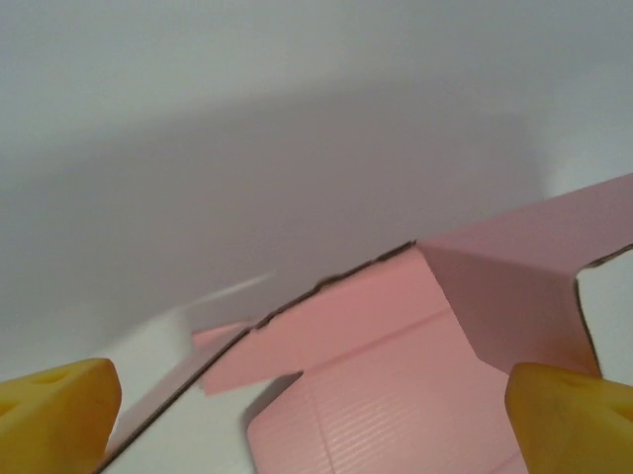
Query: Given the spot at pixel x=468, y=148 and the spot at pixel x=381, y=413, return the one farther from the camera.
Result: The spot at pixel x=468, y=148, I'd say.
Query: Given the spot at pixel x=200, y=387 and the spot at pixel x=412, y=82, return the one farther from the camera.
Result: The spot at pixel x=412, y=82, I'd say.
Query: Given the spot at pixel x=156, y=276 and the spot at pixel x=571, y=383, return the one farther from the camera.
Result: The spot at pixel x=156, y=276, I'd say.
Query: Find the real distance, not the image one, between the spot at pixel x=571, y=383 and the spot at pixel x=468, y=148.
Result: 9.8 inches
Query: depth of the spot at pixel x=415, y=202
Result: The camera is 10.5 inches from the spot at pixel x=415, y=202.
Query: Please estimate how far the spot at pixel x=415, y=202 lies from the spot at pixel x=200, y=387.
Result: Estimated: 7.0 inches.
Query: Straight-line distance, the spot at pixel x=156, y=276 to the spot at pixel x=381, y=413?
Result: Straight line: 5.7 inches.
